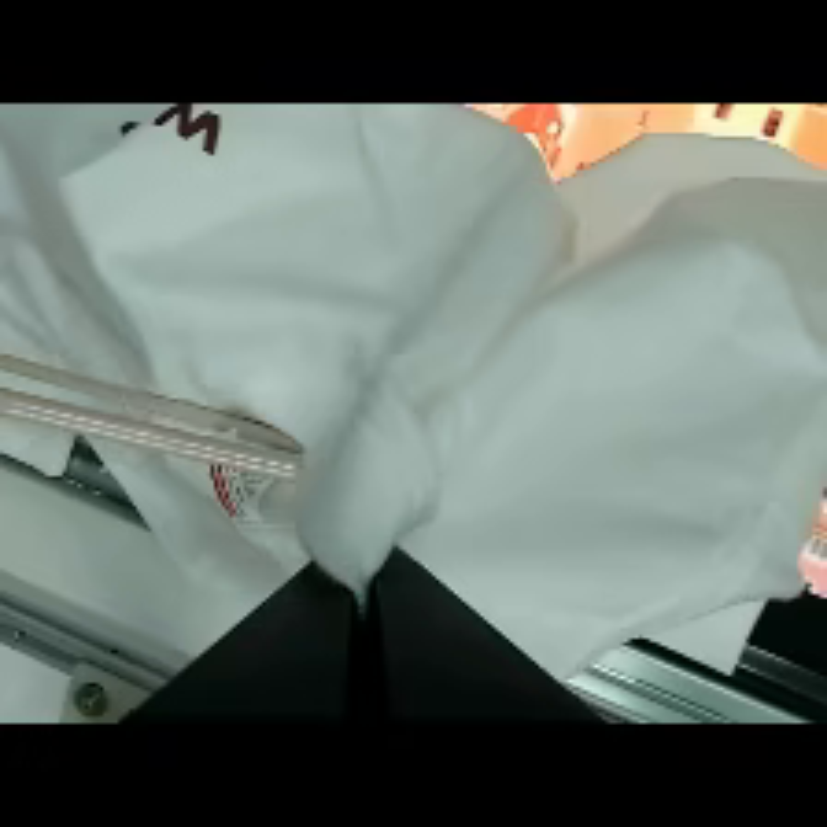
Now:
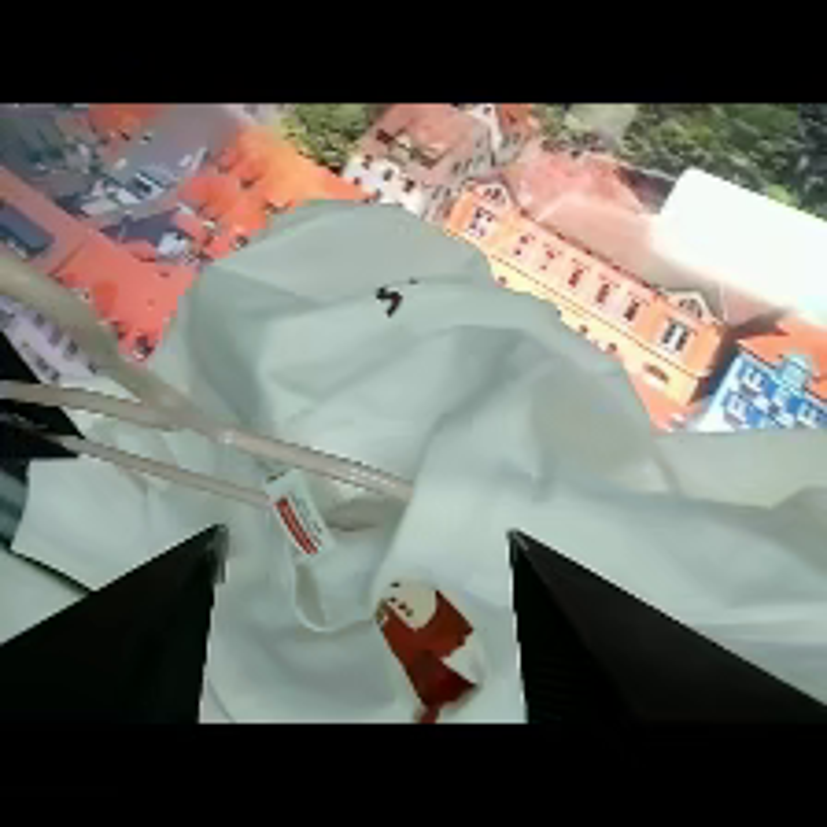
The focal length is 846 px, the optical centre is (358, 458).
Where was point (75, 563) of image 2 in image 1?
out of view
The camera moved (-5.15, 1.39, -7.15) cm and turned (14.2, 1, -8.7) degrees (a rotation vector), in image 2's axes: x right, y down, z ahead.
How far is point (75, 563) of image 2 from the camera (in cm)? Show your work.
In image 1: out of view, so can't triangulate
Depth ≈ 57.1 cm
